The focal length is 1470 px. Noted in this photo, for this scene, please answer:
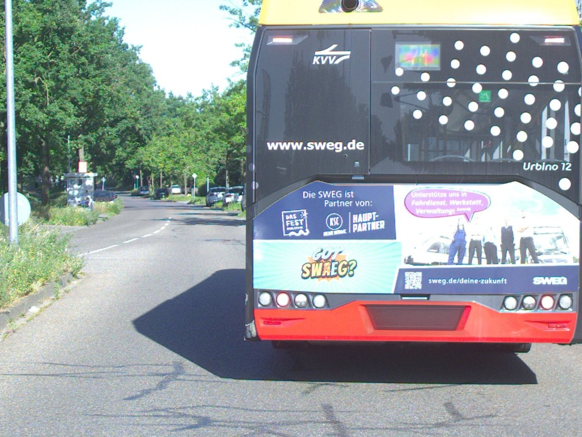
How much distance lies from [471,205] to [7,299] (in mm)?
6946

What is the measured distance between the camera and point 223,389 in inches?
441

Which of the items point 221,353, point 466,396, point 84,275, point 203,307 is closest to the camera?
point 466,396

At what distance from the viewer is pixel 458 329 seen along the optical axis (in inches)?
420

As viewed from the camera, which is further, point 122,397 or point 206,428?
point 122,397

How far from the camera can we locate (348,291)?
10.6 m

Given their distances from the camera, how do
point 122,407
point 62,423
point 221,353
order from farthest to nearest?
point 221,353, point 122,407, point 62,423

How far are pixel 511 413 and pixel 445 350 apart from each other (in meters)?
1.91

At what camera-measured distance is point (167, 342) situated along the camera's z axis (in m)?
14.7

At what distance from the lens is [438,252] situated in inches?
416

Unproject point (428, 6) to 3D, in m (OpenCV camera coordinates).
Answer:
(0.99, -1.52, 10.60)

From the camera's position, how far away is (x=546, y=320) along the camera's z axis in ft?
34.7

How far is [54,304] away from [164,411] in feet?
30.2

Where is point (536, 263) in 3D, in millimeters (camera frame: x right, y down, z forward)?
(1758, 322, 10568)

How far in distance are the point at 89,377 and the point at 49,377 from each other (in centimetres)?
33

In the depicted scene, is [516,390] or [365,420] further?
[516,390]

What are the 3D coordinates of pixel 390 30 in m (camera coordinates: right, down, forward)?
(0.71, -1.33, 10.51)

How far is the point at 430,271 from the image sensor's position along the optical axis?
416 inches

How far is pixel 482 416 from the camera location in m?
10.1

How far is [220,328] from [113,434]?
7045mm

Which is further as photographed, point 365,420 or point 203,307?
point 203,307

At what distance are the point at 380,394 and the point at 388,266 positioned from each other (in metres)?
1.10

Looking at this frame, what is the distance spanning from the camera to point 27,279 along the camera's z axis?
16.7 meters
